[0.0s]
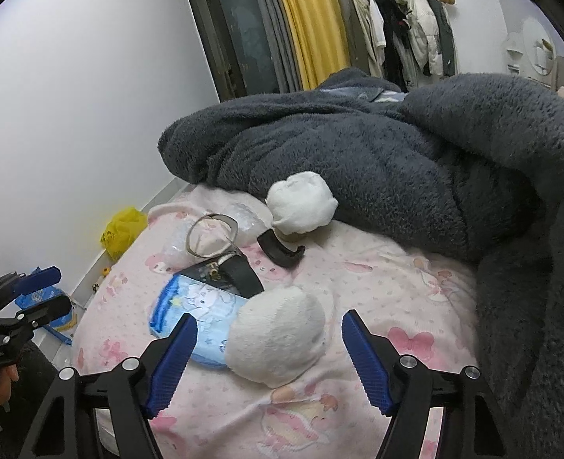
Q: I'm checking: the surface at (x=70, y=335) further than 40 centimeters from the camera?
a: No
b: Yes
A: b
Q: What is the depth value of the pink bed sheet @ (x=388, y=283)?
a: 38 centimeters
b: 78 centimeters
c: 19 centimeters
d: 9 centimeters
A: c
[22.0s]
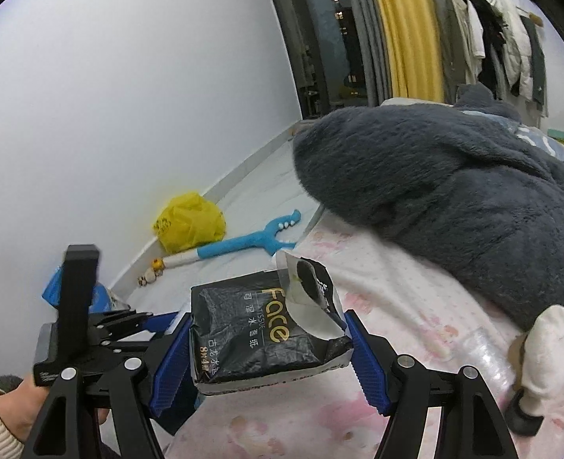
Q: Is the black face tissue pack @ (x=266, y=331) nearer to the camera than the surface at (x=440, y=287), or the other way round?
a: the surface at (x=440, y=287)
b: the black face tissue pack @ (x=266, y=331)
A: b
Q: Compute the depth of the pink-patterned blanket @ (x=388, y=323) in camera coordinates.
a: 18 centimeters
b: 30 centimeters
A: a
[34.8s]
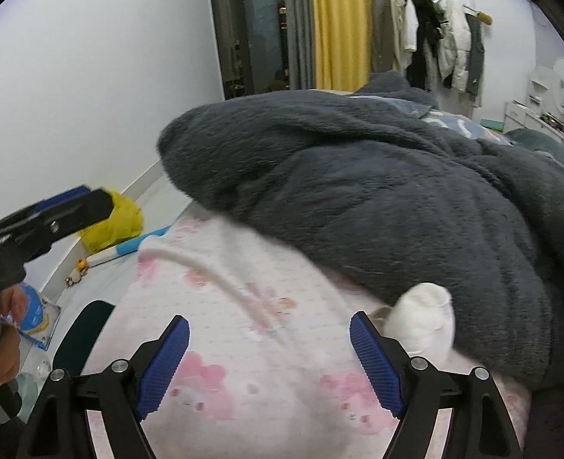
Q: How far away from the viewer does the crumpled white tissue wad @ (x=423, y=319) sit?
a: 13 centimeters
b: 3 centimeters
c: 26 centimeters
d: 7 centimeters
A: a
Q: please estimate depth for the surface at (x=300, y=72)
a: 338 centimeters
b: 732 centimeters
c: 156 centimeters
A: c
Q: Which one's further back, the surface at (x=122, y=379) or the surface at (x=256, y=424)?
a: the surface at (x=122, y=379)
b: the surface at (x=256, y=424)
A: b
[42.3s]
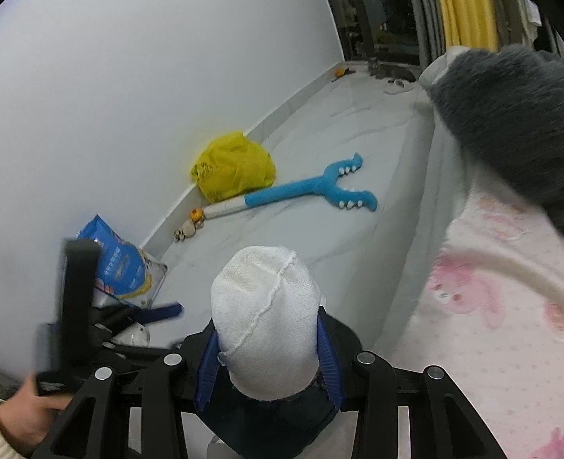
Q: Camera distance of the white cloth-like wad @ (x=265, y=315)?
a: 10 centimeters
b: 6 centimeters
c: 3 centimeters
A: a
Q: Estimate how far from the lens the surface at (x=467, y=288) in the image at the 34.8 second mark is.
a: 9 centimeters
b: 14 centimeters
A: b
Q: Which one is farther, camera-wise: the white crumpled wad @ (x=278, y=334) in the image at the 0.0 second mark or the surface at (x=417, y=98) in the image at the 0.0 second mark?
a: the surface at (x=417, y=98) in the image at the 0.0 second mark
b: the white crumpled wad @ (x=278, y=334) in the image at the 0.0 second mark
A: a
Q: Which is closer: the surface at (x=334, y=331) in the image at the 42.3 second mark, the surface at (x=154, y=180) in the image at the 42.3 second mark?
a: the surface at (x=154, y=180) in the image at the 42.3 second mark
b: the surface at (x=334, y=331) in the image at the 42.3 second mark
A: b
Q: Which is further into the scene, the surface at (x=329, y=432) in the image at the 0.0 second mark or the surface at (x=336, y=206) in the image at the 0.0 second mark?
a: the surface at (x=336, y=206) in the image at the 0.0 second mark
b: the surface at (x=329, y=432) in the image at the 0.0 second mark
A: a
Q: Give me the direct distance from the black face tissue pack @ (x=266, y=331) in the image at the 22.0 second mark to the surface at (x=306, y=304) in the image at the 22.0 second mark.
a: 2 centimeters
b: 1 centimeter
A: a
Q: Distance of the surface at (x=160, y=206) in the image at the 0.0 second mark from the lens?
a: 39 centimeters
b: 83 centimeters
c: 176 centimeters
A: a
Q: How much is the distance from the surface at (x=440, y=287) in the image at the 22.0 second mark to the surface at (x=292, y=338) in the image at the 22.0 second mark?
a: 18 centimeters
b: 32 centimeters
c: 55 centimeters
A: a
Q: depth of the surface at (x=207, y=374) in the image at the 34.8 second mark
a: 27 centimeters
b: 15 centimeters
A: b
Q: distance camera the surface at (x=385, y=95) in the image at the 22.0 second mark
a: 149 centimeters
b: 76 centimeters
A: a
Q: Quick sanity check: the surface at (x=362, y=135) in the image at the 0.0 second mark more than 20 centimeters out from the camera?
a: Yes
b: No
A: a
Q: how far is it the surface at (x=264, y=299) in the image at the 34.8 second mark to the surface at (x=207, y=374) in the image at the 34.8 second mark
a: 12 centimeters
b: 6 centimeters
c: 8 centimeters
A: c
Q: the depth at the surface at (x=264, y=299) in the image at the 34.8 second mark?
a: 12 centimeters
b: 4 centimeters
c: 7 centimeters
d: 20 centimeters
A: d
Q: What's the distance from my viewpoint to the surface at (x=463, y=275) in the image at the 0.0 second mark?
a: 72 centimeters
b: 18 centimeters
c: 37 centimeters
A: b
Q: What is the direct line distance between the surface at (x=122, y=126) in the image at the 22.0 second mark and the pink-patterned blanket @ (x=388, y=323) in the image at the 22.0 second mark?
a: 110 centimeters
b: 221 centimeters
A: a
